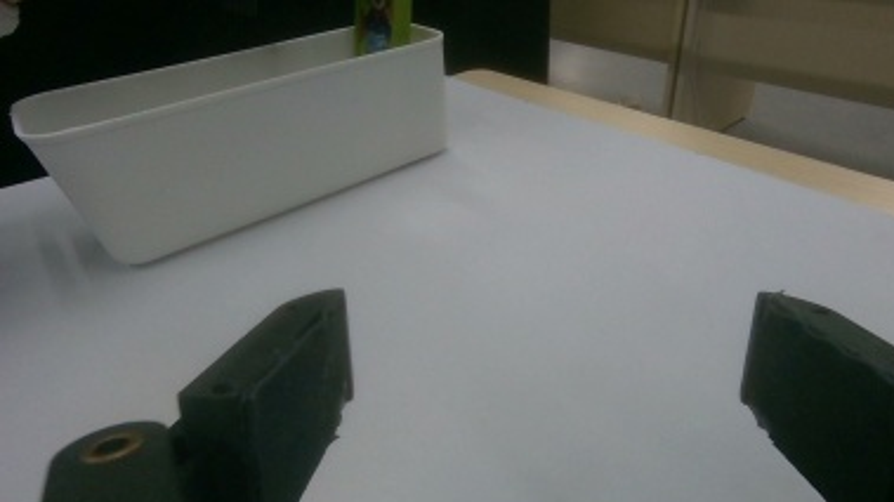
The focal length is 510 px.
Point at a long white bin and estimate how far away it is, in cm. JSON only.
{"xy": [189, 147], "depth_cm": 31.8}
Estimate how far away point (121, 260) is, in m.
0.331
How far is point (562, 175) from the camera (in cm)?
40.6
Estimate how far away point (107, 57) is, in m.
0.594
